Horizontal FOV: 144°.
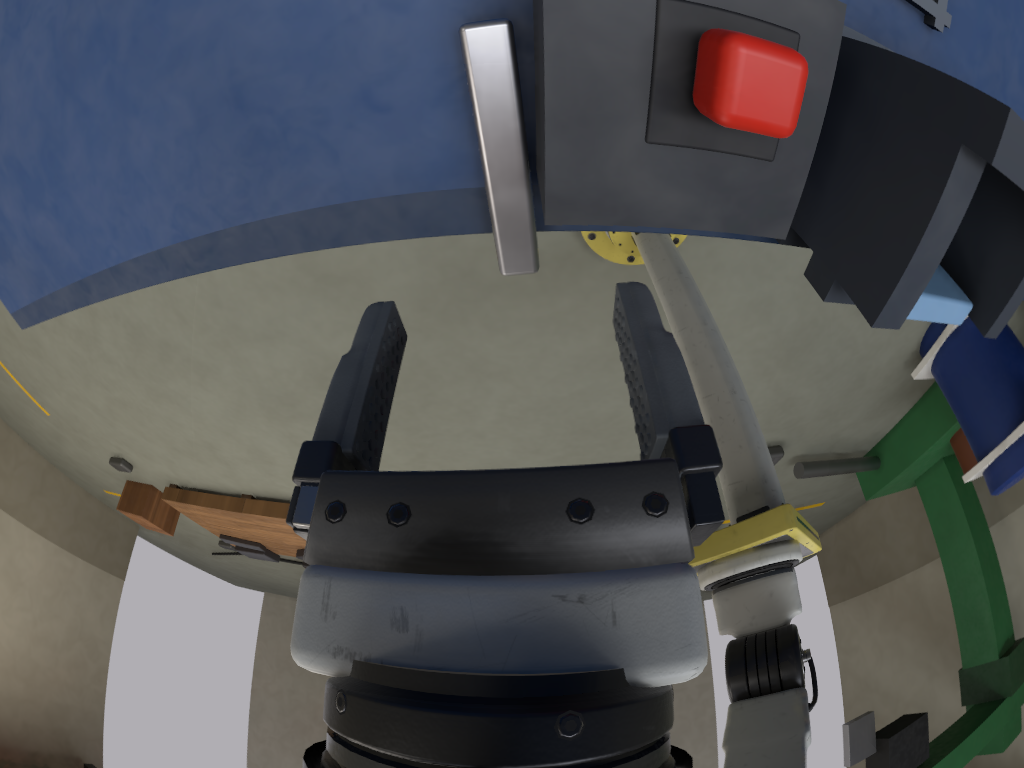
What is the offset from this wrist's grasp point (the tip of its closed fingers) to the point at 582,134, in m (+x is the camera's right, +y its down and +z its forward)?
(0.033, -0.085, 0.026)

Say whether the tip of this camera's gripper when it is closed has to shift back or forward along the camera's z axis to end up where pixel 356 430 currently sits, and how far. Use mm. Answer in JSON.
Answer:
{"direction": "back", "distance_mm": 34}

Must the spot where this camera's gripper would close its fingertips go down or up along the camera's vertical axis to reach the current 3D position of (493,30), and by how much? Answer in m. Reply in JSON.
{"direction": "up", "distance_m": 0.163}

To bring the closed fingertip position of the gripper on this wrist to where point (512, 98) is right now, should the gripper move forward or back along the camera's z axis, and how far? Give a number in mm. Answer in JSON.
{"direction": "forward", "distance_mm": 63}

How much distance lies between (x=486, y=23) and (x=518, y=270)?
6.75 inches

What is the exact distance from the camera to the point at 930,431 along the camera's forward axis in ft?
5.87

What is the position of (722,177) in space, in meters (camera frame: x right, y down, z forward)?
(0.103, -0.101, 0.164)

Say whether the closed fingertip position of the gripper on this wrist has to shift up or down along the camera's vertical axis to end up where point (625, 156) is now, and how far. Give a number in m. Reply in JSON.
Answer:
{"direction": "up", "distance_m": 0.079}

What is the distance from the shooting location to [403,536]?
65 millimetres

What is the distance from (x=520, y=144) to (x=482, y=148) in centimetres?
2.3

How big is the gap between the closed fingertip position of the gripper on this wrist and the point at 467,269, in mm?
1232

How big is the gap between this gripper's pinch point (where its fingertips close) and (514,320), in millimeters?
1366

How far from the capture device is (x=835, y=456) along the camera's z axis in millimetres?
2482

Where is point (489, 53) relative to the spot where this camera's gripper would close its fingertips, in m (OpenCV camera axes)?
(-0.010, -0.154, 0.042)

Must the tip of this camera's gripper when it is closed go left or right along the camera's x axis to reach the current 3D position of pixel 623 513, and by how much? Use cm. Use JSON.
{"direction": "right", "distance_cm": 2.1}

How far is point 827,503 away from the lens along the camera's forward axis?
338.3 cm

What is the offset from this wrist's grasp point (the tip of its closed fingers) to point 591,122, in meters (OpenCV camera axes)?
(0.036, -0.089, 0.021)

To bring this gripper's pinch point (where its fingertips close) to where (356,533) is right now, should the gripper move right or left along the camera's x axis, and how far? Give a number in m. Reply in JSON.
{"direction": "left", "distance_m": 0.026}

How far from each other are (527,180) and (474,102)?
0.198 ft

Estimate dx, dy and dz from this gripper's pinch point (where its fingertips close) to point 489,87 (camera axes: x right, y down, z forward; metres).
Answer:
(-0.010, -0.141, 0.058)
